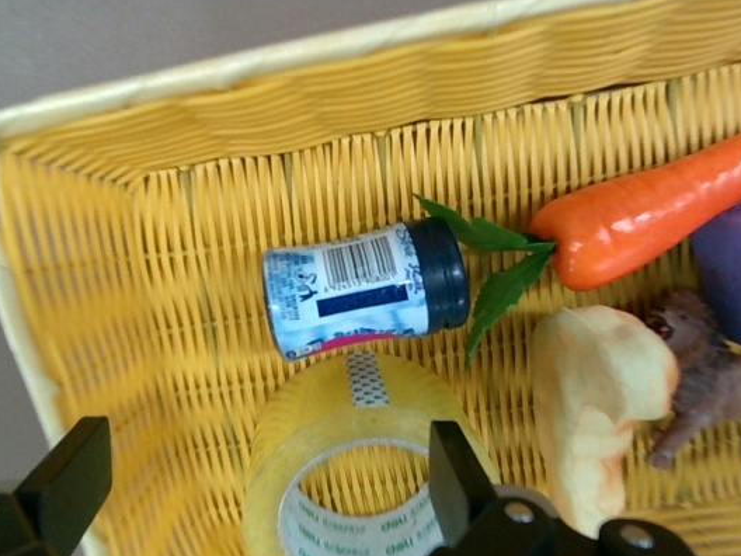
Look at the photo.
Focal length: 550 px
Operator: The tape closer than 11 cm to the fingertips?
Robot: Yes.
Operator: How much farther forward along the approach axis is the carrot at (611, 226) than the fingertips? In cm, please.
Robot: ~5.7 cm.
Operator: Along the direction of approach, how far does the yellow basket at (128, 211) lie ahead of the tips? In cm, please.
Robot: ~8.9 cm.
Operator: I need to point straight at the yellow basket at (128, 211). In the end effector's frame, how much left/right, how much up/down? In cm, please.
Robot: Left by 7.0 cm and up by 6.1 cm.
